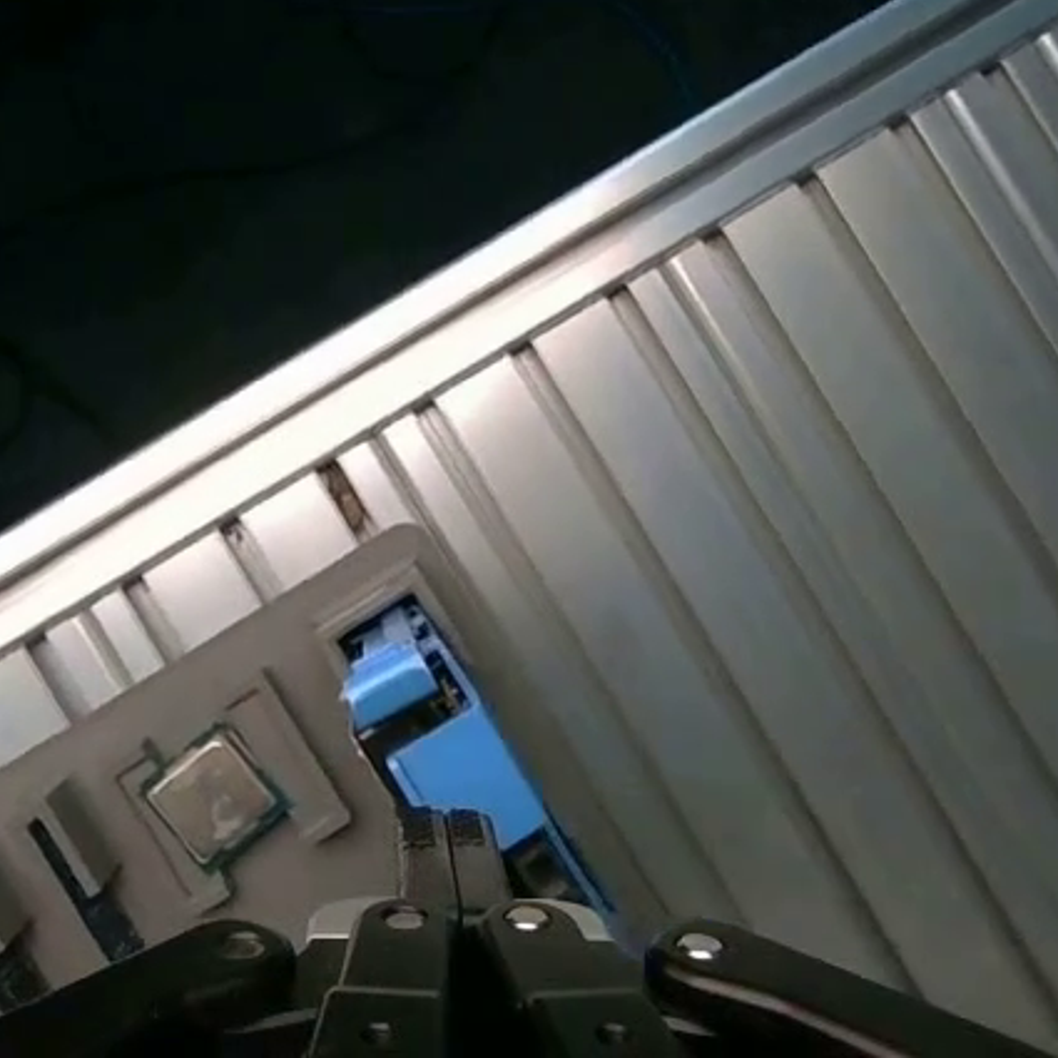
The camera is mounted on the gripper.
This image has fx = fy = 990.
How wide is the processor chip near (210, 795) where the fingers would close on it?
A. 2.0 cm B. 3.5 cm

B

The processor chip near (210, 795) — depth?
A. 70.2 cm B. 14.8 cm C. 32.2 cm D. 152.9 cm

C

